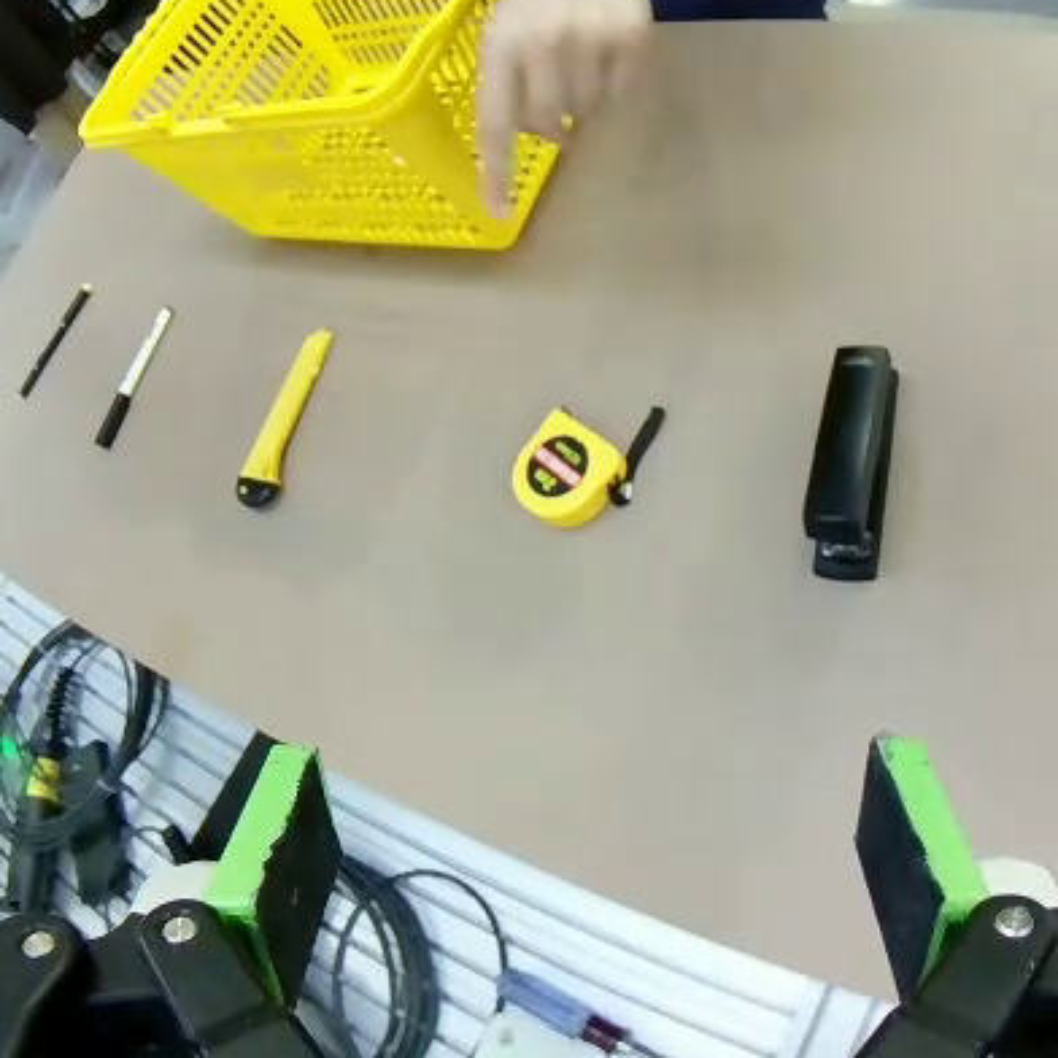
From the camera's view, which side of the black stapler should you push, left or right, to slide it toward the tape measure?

right

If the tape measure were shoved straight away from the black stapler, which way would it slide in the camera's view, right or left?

left

